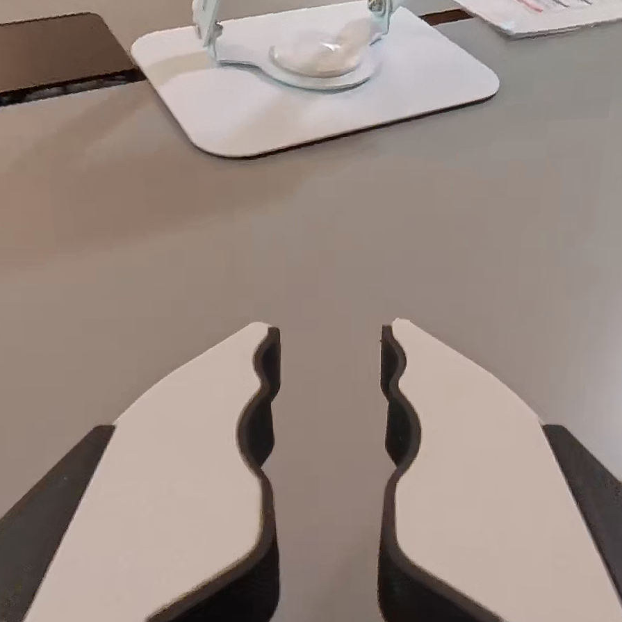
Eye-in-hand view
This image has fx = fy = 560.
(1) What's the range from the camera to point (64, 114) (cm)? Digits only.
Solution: 36.5
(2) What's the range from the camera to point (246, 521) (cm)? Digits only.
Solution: 7.4
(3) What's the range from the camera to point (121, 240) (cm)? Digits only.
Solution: 28.8
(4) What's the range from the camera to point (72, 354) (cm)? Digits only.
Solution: 23.9
